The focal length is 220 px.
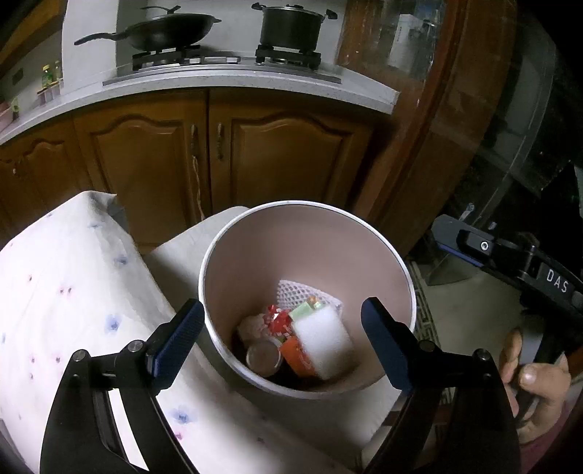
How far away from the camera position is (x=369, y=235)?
0.244m

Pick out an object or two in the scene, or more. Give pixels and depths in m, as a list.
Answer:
- round white-rimmed bin (364, 255): 0.259 m
- white foam block (324, 343): 0.213 m

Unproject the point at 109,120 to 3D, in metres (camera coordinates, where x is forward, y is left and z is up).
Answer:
(0.427, 0.487, 0.335)

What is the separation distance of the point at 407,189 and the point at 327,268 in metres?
0.425

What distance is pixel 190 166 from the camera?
23.13 inches

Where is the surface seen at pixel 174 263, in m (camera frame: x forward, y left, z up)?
(0.442, 0.229, -0.052)

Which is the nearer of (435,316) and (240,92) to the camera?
(240,92)

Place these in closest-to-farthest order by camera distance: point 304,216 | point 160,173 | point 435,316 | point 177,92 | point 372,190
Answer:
point 304,216
point 177,92
point 160,173
point 372,190
point 435,316

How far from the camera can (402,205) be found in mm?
602

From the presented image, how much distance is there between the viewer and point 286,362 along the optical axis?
250mm

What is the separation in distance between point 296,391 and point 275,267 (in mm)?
204

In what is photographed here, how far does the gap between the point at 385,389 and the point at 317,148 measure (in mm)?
611

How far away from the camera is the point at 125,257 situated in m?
0.206

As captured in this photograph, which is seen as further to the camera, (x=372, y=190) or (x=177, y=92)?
(x=372, y=190)

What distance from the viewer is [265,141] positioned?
0.565 m

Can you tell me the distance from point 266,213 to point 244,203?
19.62 inches

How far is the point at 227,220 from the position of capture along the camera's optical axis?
550 mm

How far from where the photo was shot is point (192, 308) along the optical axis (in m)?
0.098
